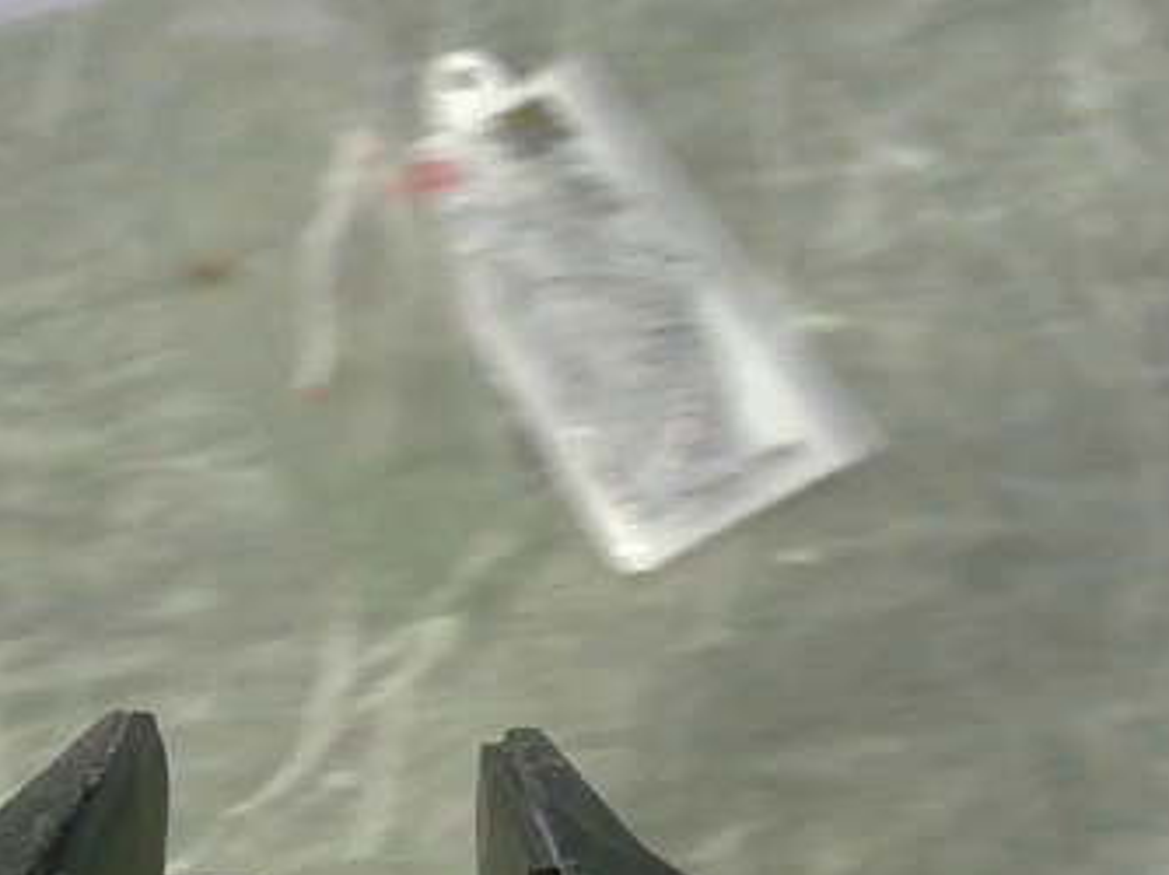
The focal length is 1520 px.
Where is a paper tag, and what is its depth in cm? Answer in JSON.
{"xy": [691, 418], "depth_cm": 44.8}
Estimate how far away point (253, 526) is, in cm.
46.6
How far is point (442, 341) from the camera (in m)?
0.479
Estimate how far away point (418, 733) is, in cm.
42.8
